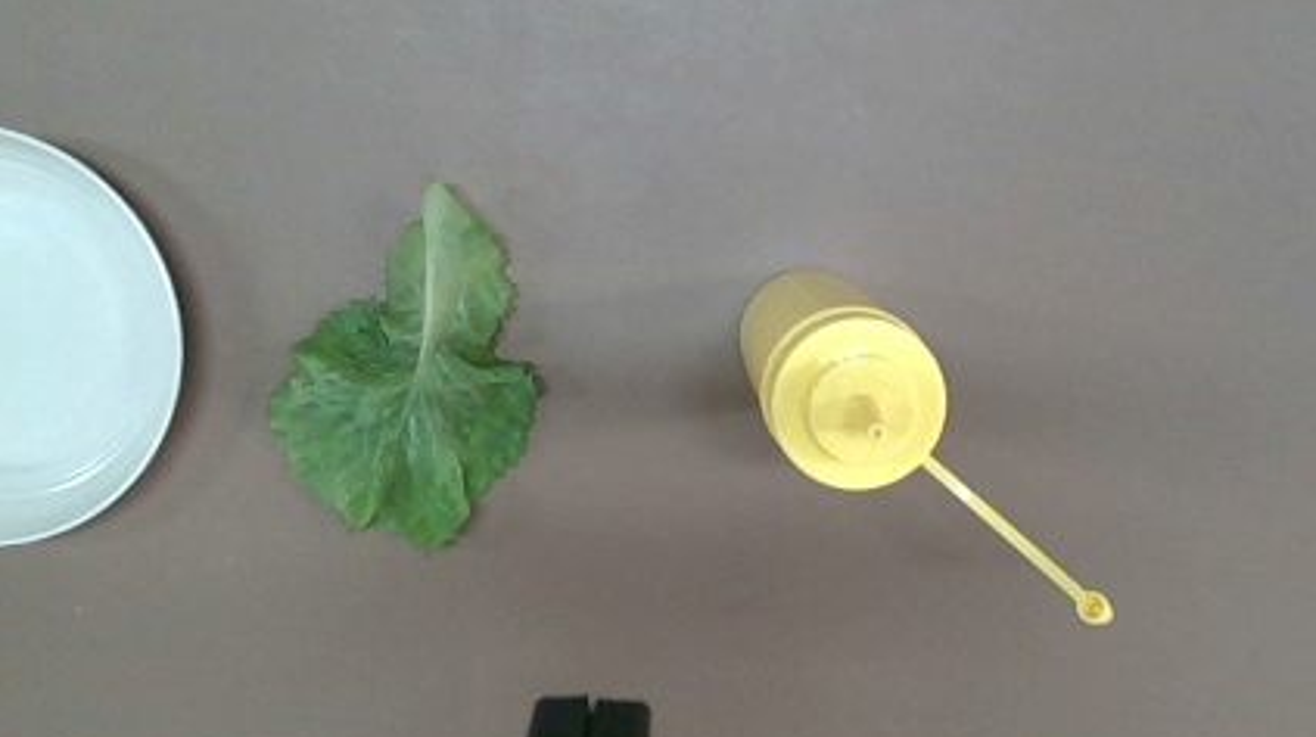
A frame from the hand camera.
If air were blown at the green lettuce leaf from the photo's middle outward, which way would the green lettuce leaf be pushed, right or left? Left
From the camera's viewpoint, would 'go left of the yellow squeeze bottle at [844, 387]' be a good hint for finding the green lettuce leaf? Yes
